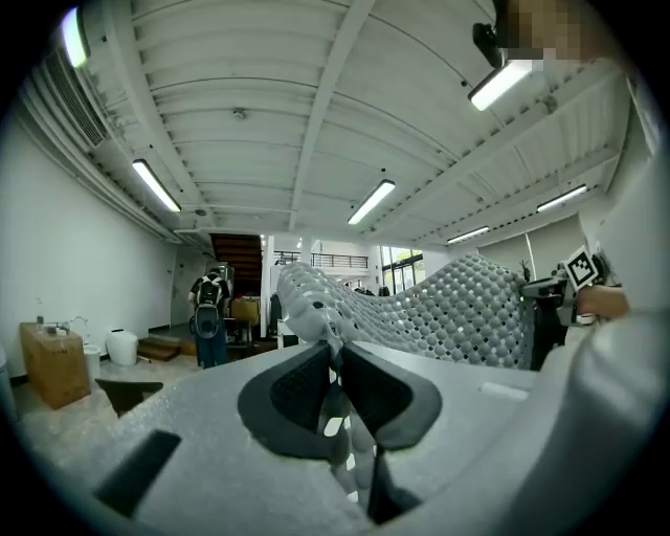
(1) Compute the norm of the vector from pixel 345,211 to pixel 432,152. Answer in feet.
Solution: ~6.0 ft
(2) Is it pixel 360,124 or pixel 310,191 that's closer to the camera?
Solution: pixel 360,124
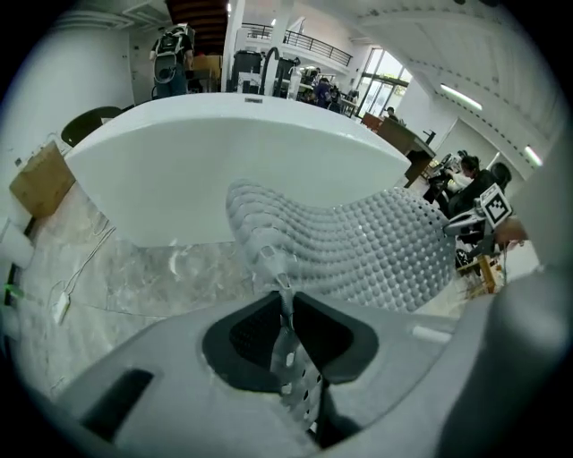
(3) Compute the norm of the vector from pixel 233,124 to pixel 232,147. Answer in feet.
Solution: ~0.2 ft
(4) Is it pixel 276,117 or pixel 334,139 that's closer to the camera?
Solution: pixel 276,117
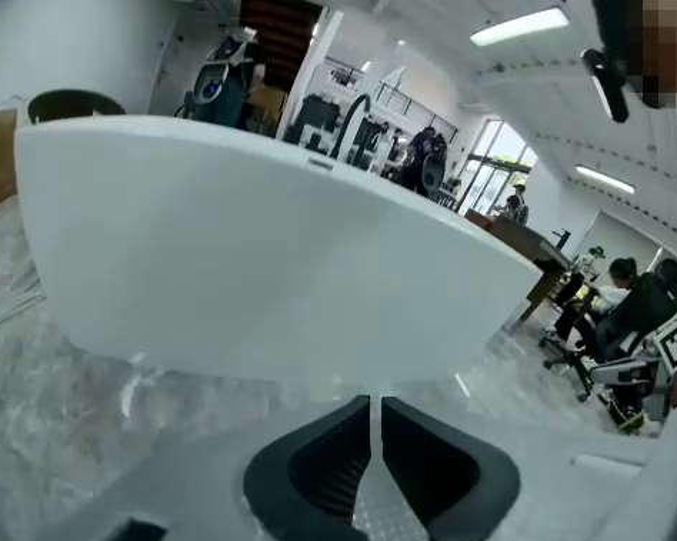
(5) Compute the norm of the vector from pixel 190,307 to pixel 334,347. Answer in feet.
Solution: ~1.2 ft
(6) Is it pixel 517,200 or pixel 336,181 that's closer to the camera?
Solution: pixel 336,181
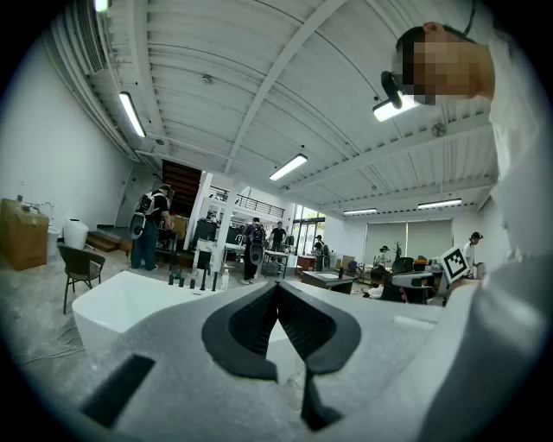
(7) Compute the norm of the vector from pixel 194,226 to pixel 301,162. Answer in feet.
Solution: ~11.0 ft
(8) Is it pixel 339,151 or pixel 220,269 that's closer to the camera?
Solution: pixel 339,151
